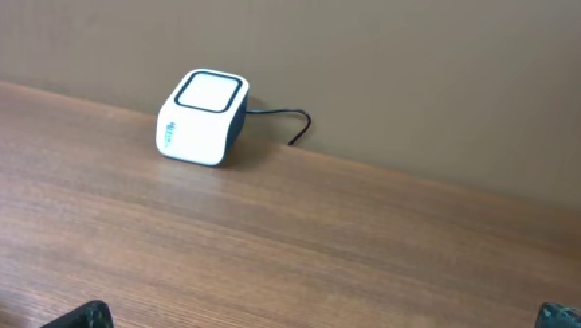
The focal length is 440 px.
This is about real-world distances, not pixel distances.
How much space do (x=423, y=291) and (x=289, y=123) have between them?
0.343 meters

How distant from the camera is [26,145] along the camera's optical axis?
0.540 m

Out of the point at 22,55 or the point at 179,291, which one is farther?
the point at 22,55

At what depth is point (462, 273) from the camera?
42.8 cm

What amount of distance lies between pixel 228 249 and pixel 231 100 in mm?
225

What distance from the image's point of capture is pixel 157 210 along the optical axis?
0.458 metres

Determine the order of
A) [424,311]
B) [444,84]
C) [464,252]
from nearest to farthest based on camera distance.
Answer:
[424,311]
[464,252]
[444,84]

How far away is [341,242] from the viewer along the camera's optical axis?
1.472 ft

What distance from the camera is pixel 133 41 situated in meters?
0.663

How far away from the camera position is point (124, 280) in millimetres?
363

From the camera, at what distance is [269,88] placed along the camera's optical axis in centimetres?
64.5

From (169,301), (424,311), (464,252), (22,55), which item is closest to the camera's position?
(169,301)

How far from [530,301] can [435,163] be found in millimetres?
267

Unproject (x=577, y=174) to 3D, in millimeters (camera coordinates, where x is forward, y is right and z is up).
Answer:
(589, 410, -14)

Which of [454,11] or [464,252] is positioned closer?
[464,252]

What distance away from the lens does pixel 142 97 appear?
0.700m

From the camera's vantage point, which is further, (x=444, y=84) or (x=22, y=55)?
(x=22, y=55)

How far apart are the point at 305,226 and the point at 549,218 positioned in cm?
34.8

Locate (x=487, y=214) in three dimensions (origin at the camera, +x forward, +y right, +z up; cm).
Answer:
(54.6, 25.6, -6.5)

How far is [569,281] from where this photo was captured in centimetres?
44.0

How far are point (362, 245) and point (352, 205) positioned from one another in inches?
3.06

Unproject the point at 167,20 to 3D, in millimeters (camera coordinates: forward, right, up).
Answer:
(639, -176, 206)

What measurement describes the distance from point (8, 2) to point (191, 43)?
291 mm
